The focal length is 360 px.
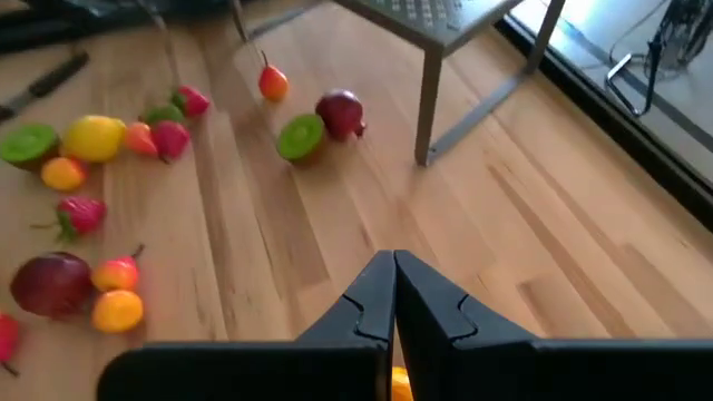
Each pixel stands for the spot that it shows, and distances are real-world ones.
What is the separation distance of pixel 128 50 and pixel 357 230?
1.315 feet

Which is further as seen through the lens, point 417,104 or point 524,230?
point 417,104

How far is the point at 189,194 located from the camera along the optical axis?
338 mm

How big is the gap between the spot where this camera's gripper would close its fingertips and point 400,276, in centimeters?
2.3

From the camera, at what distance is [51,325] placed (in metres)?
0.27

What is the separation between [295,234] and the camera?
0.31 meters

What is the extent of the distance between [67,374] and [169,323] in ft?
0.24

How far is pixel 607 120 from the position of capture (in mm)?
365

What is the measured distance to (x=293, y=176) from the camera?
347 millimetres

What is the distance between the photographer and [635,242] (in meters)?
0.30

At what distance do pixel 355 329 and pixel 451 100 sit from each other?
378mm

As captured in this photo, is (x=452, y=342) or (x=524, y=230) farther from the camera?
(x=524, y=230)

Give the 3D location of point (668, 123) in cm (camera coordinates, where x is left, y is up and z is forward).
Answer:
(-127.0, 32.1, 148.9)

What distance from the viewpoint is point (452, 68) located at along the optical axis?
1.415ft

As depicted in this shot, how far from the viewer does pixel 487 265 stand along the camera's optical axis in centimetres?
29.2

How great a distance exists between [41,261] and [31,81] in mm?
304

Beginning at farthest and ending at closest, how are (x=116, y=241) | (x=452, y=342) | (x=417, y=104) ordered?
1. (x=417, y=104)
2. (x=116, y=241)
3. (x=452, y=342)

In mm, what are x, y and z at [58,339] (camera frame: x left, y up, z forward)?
(228, -104, 267)

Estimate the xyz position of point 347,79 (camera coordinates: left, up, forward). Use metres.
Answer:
(0.019, 0.141, 0.423)

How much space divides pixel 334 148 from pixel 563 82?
0.27 metres

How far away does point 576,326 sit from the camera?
0.26m

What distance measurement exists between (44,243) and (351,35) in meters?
0.40

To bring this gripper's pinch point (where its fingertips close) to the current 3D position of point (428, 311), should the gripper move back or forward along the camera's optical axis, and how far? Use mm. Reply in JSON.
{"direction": "back", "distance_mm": 40}

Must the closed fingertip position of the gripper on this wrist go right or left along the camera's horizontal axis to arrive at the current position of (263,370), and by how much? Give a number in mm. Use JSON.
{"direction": "left", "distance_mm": 20}

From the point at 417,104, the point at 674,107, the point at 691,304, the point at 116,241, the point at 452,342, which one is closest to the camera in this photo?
the point at 452,342

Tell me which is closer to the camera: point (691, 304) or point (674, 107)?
point (691, 304)

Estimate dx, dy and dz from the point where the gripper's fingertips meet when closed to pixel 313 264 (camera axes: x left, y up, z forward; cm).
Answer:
(5.2, -3.4, 18.7)
